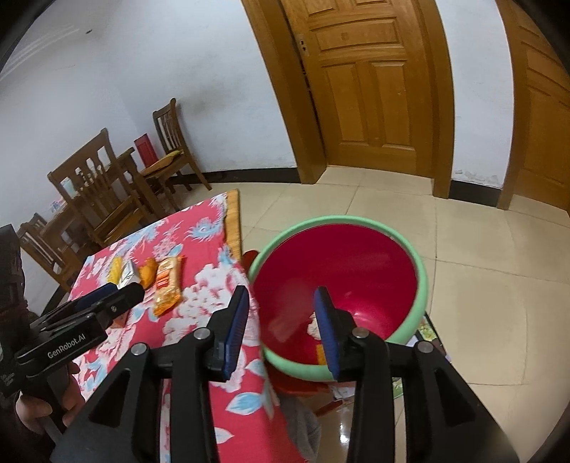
Say the depth of the red basin at x=420, y=285. Roughly is fine. -> Approximately 20 centimeters.
In this picture, how far from the camera is pixel x=432, y=250? Roughly is fine. -> Approximately 81 centimeters.
What is the distance between pixel x=103, y=275 and the red basin at x=420, y=285, measured point to point? Roughly is fine. -> Approximately 62 centimeters.
Depth estimate for pixel x=291, y=220, please. Roughly is fine. -> Approximately 126 centimeters.
Depth comparison between pixel x=272, y=185 and pixel x=254, y=59: which is farther? -> Pixel x=272, y=185.
distance from camera to pixel x=103, y=275? Roughly is fine. -> Approximately 39 centimeters.
